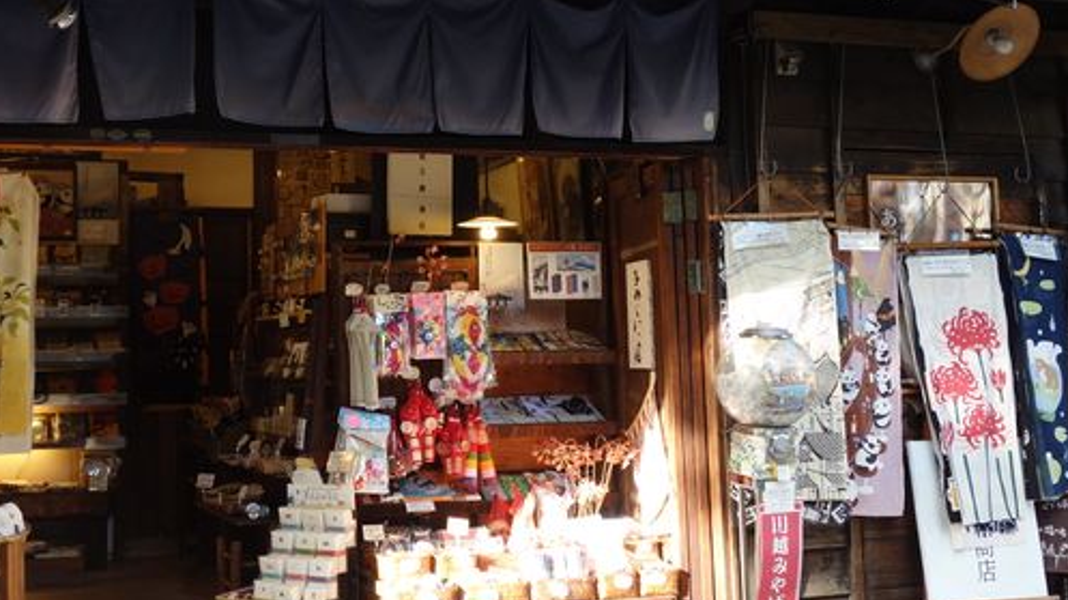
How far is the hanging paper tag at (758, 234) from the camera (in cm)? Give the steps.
Edge pixels: (724, 237), (786, 233)
Actual size ≈ 37.6 cm
Apparent size = √((786 − 724)² + (237 − 233)²) = 62 px
Focal length ≈ 1210 px
Depth = focal length × actual size ÷ apparent size = 1210 × 37.6 ÷ 62 = 733.8 cm
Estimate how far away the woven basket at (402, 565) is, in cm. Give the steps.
Edge pixels: (376, 566), (436, 565)
Actual size ≈ 36.9 cm
Apparent size = √((436 − 376)² + (566 − 565)²) = 60 px
Depth = focal length × actual size ÷ apparent size = 1210 × 36.9 ÷ 60 = 744.1 cm
